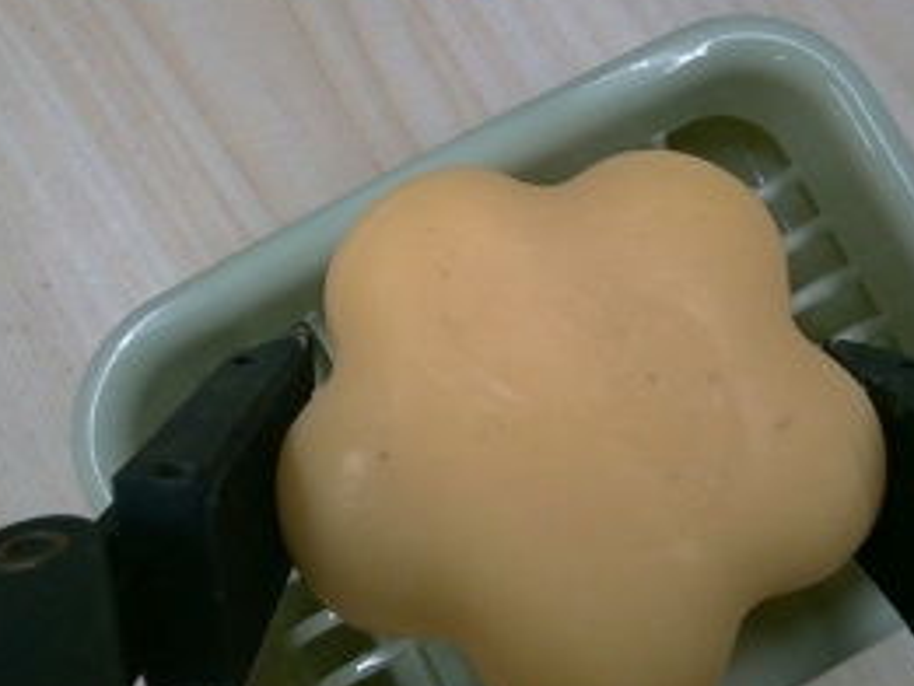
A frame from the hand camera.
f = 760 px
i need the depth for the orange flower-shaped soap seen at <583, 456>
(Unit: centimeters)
The camera is 7.1 cm from the orange flower-shaped soap seen at <583, 456>.
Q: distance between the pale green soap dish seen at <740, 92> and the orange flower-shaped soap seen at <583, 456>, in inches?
It comes to 2.8 in.
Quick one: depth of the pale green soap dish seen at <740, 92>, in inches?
Looks like 4.5 in.
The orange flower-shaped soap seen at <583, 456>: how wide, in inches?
I'd put it at 2.3 in.
